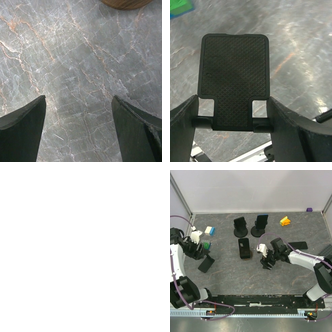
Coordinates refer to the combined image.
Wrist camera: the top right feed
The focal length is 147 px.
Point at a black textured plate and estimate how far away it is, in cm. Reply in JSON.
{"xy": [235, 77], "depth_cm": 14.4}
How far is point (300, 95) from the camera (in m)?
0.321
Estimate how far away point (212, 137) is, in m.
0.347
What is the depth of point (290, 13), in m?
0.268
